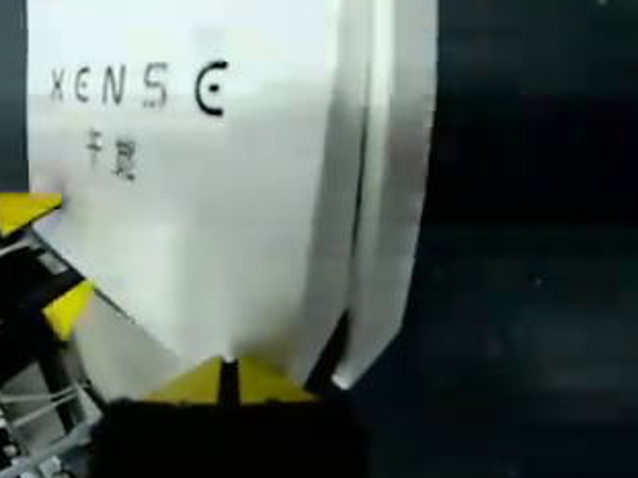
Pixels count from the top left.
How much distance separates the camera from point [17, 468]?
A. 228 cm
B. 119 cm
A
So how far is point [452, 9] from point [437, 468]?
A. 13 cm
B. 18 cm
B
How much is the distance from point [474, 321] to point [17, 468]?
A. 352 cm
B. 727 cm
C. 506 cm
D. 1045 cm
A
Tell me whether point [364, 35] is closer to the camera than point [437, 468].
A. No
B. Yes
B
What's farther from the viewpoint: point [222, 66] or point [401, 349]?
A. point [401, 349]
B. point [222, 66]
A
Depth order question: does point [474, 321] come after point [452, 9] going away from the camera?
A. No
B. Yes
B
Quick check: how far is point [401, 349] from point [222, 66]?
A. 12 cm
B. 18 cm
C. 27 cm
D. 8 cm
A
